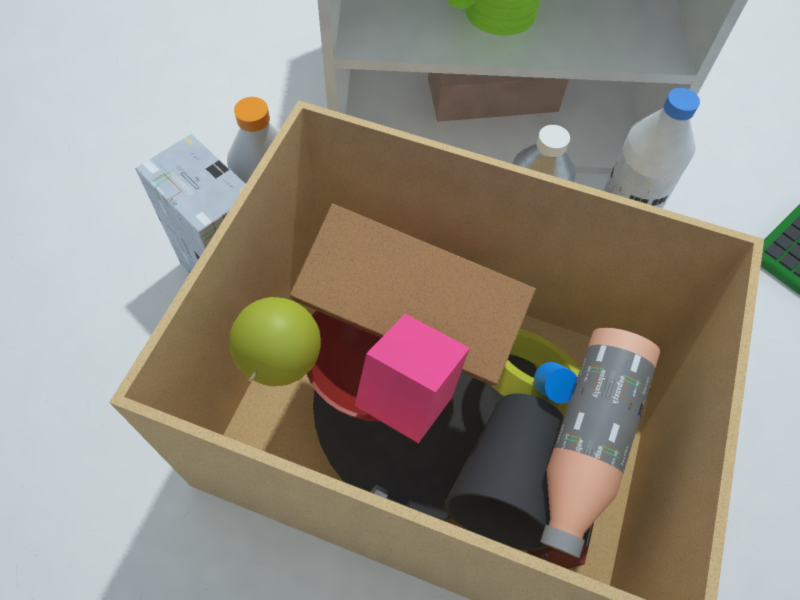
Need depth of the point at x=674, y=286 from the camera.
around 608 mm

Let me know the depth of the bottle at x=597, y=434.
around 507 mm

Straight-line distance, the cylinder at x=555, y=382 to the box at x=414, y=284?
around 148 mm

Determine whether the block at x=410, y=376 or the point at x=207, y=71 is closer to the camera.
the block at x=410, y=376

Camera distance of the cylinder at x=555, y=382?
around 568 mm

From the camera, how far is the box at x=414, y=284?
around 534 mm

